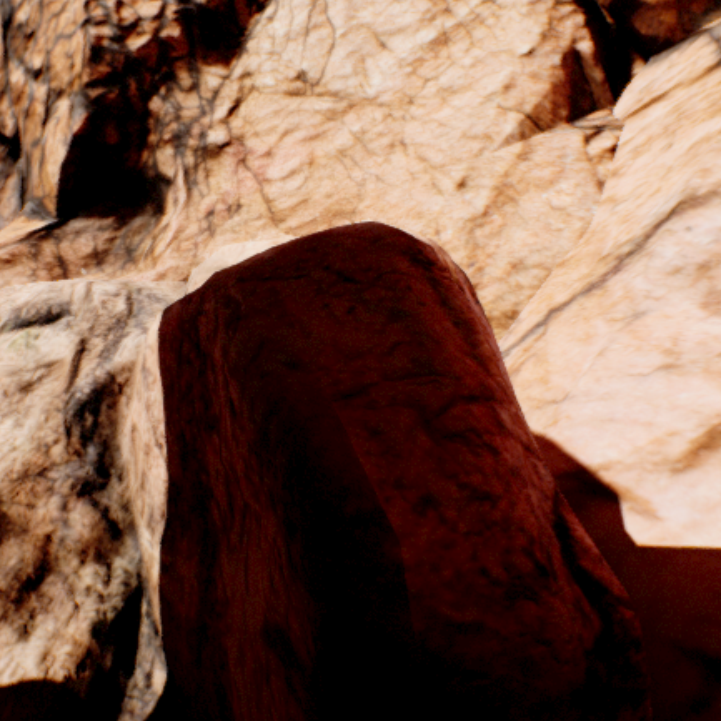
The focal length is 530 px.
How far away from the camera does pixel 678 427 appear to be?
540 centimetres

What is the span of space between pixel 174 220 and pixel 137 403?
32.6ft

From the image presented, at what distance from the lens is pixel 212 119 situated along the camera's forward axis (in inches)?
557

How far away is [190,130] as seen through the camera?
1396cm

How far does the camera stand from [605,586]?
8.08 feet

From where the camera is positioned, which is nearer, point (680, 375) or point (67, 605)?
point (67, 605)

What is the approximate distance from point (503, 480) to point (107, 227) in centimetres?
1461

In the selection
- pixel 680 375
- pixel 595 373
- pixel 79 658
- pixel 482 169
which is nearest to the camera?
pixel 79 658

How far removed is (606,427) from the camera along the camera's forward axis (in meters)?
5.81

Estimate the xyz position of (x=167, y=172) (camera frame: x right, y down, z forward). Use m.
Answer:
(-5.45, -5.30, 14.05)

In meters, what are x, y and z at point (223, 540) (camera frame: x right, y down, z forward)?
(-0.82, 1.05, 3.19)

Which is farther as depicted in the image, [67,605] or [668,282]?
[668,282]

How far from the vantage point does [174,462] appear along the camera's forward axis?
3.90m

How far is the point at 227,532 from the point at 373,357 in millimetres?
1429

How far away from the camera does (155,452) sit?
418cm

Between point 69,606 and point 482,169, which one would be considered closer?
point 69,606

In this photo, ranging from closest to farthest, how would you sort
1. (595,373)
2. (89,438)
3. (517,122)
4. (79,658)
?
(79,658) → (89,438) → (595,373) → (517,122)

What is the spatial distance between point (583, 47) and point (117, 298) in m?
13.2

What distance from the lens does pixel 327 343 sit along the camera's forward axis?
2.64 metres

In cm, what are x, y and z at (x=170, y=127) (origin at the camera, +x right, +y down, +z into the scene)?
(-530, -650, 1380)

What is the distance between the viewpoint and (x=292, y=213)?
11887 millimetres

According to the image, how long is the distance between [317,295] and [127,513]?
129 inches

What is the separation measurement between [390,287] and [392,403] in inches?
30.7
